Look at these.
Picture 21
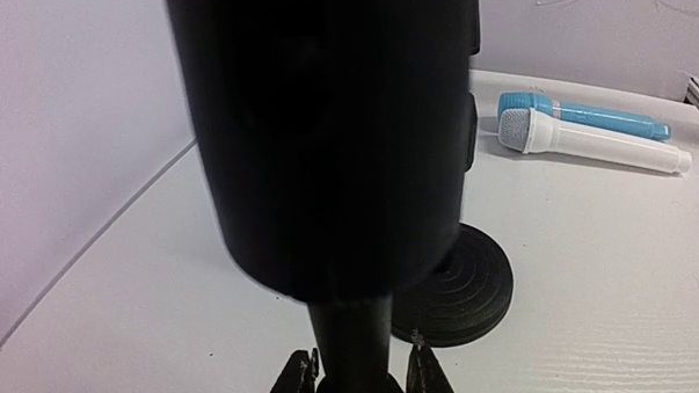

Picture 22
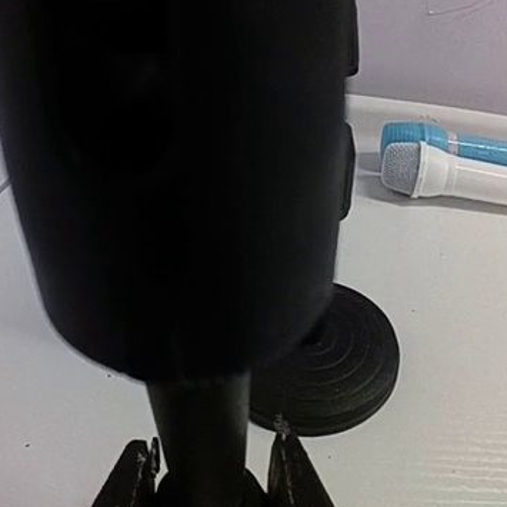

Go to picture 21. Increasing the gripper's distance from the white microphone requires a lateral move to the left.
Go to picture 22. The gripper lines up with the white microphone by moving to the right.
